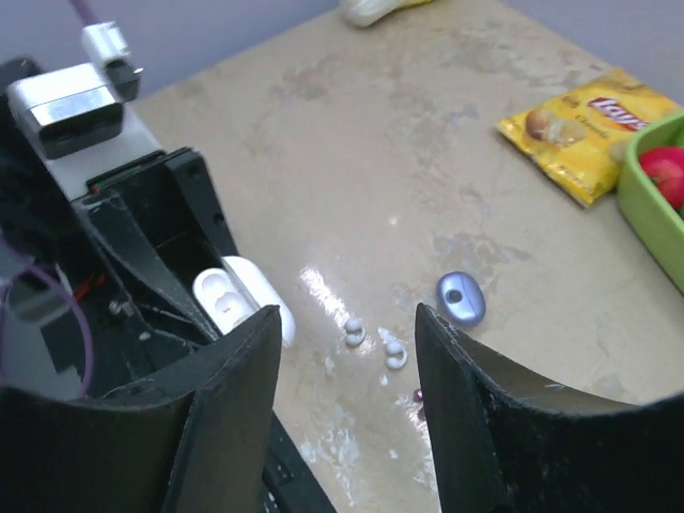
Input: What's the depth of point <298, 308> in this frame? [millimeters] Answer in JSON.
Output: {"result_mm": 475}
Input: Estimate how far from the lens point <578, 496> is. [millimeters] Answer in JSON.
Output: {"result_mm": 49}
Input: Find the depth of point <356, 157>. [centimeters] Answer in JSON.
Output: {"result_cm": 58.1}
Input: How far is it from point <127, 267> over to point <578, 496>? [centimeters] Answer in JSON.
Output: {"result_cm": 23.7}
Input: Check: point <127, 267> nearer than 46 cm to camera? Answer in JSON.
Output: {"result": true}
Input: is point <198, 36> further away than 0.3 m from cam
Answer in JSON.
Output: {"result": true}
